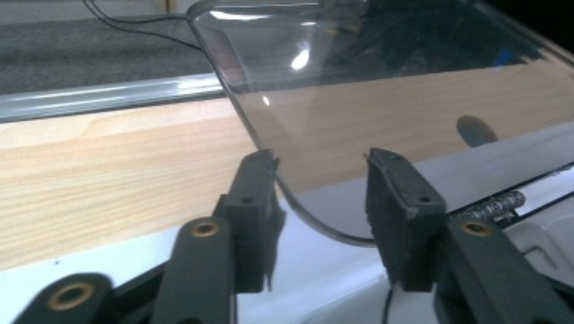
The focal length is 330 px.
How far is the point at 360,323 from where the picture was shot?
0.173 m

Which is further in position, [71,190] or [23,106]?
[23,106]

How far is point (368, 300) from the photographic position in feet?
0.591

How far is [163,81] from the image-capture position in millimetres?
1069

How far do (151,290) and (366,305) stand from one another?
14.5 centimetres

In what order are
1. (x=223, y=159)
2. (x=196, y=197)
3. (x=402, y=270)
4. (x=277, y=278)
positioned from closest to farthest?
(x=402, y=270) < (x=277, y=278) < (x=196, y=197) < (x=223, y=159)

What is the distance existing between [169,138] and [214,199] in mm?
57

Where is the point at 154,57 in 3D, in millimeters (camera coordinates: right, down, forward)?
(-455, -360, 1112)

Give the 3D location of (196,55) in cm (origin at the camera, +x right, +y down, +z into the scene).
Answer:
(-32.7, -38.4, 117.0)

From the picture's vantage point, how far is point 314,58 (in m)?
0.258

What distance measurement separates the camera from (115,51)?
1079mm

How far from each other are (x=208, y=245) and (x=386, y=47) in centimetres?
27.4

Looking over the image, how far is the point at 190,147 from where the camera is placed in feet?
0.729

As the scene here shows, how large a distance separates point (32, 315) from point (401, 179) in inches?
3.03

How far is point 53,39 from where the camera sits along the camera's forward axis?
1.043 metres

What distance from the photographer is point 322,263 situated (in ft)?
0.604

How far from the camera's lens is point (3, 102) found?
2.922 ft

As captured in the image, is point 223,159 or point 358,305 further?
point 223,159

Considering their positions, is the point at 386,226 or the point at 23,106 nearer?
the point at 386,226

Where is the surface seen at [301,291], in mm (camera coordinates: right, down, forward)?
(8, 69, 173)

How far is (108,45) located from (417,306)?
48.12 inches

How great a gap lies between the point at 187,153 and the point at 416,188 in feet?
0.567

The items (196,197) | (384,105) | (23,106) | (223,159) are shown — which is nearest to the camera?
(196,197)
